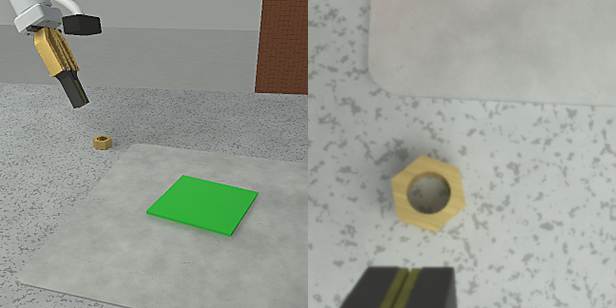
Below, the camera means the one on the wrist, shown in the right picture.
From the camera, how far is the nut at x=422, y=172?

Approx. 157 millimeters

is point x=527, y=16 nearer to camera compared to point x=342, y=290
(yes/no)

No

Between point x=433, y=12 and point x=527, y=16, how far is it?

Approx. 43 millimeters

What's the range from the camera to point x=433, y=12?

Approx. 185 millimeters

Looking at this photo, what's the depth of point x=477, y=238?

Approx. 166 millimeters

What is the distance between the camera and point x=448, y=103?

Approx. 178 millimeters

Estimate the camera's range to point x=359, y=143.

Approx. 171 millimeters

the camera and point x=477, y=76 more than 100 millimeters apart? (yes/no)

Yes

